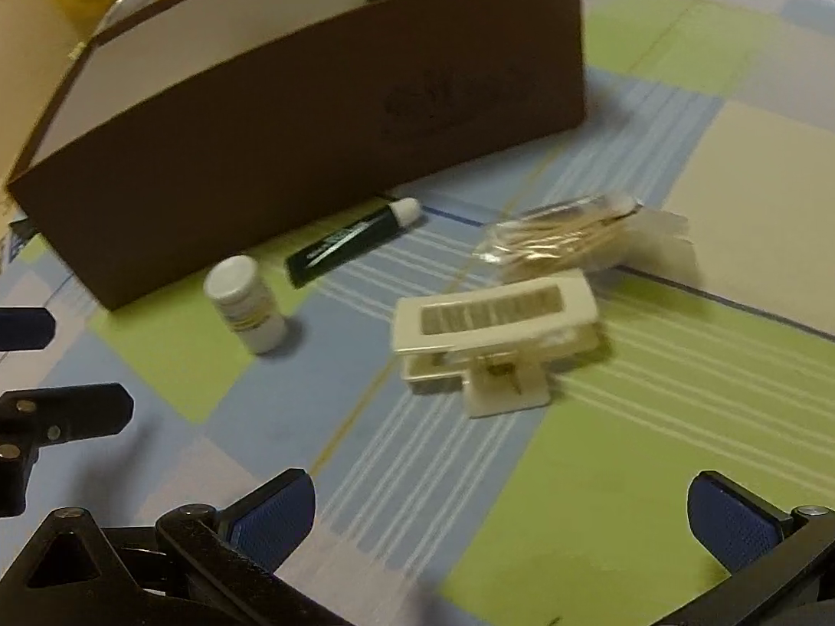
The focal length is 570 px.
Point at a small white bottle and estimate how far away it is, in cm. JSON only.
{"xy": [246, 304], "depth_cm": 23.9}
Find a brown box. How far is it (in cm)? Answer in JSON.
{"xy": [320, 113], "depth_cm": 26.6}
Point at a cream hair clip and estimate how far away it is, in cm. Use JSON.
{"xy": [499, 329], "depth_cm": 22.5}
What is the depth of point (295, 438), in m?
0.24
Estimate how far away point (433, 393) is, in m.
0.24
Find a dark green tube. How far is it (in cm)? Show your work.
Location: (349, 242)
Opposite edges: (288, 274), (420, 205)
Span in pixels = sqrt((420 - 288)^2 + (274 - 205)^2) = 149 px
Real span: about 8.0 cm
Distance = focal length * real span / span in pixels = 570 * 8.0 / 149 = 30.6 cm
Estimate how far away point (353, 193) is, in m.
0.32
